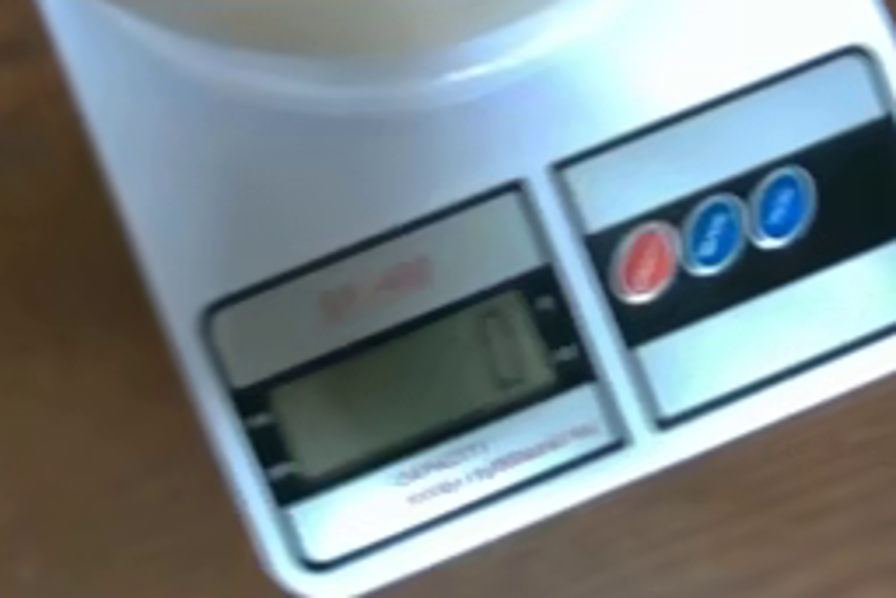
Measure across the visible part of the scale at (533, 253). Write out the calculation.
Actual size ≈ 15.3 cm
Opposite edges: (151, 297), (886, 15)
Apparent size = √((886 - 151)² + (297 - 15)²) = 787 px
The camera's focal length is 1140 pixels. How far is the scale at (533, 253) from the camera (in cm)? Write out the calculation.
Distance from the camera = focal length · actual size / apparent size = 1140 · 15.3 / 787 = 22.2 cm
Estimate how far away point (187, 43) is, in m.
0.216
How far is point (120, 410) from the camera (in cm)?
23.5
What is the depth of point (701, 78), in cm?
22.1
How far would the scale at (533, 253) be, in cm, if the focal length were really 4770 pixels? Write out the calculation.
Distance from the camera = focal length · actual size / apparent size = 4770 · 15.3 / 787 = 92.7 cm
